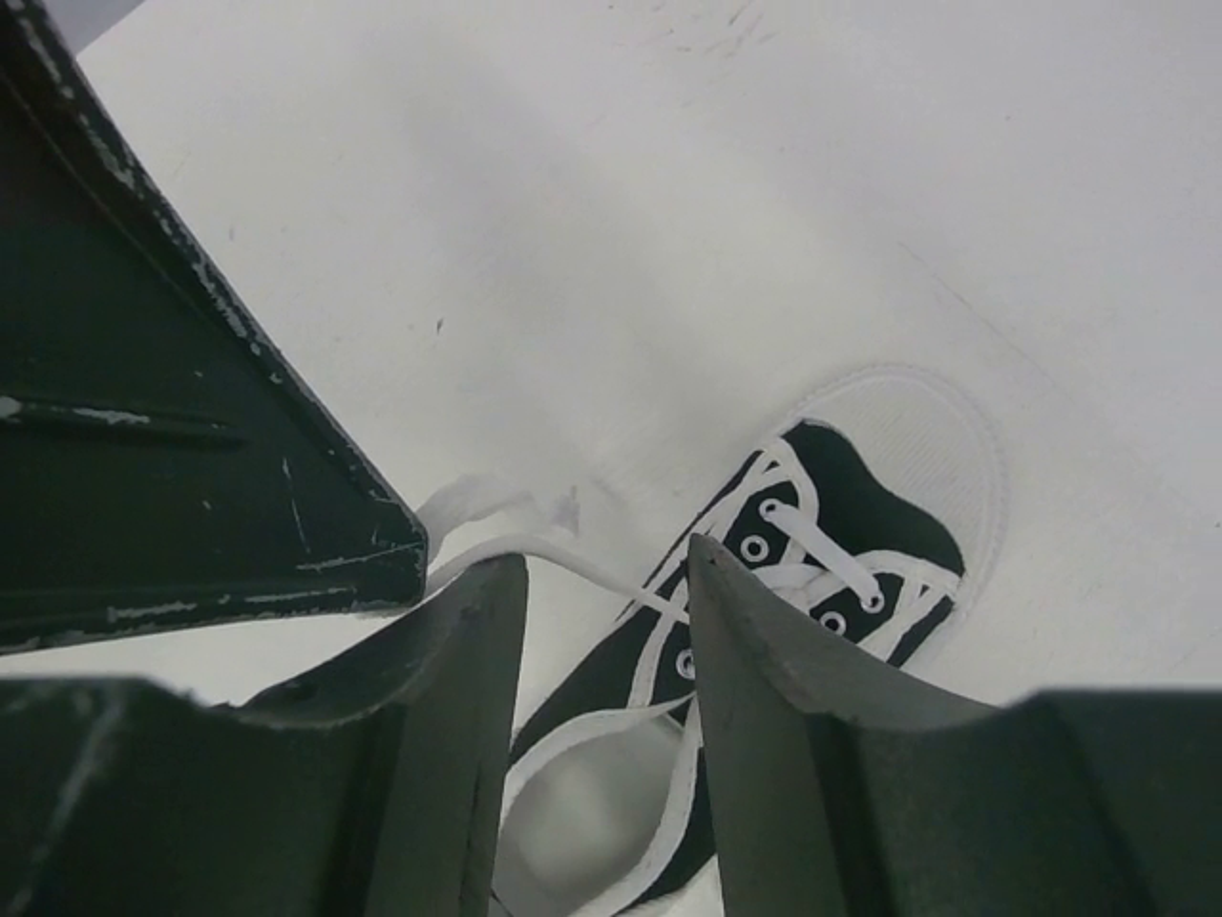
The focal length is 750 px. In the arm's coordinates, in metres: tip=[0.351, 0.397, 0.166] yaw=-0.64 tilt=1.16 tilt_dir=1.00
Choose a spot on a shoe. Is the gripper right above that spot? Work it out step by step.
Shoe: pixel (863, 511)
Going straight down, the gripper lands at: (657, 600)
Error right in the image: about 0.067 m
Error up in the image: about 0.030 m
Image right, in the arm's axes = (cos(yaw), sin(yaw)) = (cos(-0.64), sin(-0.64)) = (0.802, -0.597)
Image up, in the arm's axes = (-sin(yaw), cos(yaw)) = (0.597, 0.802)
Move = error right * image right + error up * image up = 0.067 * (0.802, -0.597) + 0.030 * (0.597, 0.802) = (0.072, -0.016) m
Goal = tip + move = (0.351, 0.397) + (0.072, -0.016) = (0.423, 0.381) m
Length of the move = sqrt(0.072^2 + (-0.016)^2) = 0.074 m
Lined up (within 0.02 m)? 0.074 >= 0.02, so no
